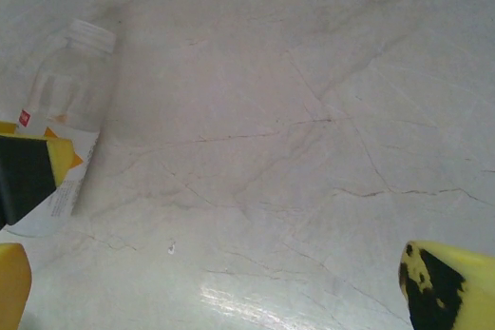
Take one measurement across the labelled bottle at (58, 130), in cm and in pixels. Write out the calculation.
Actual size ≈ 6.3 cm
Opposite edges: (20, 117), (95, 143)
Apparent size = √((95 − 20)² + (143 − 117)²) = 79 px
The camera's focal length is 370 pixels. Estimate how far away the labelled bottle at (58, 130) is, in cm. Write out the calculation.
Depth = focal length × actual size / apparent size = 370 × 6.3 / 79 = 29.5 cm
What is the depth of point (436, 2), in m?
0.222
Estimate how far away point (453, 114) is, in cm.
21.3
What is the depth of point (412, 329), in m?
0.214
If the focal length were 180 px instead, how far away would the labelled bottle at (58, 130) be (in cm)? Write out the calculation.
Depth = focal length × actual size / apparent size = 180 × 6.3 / 79 = 14.4 cm
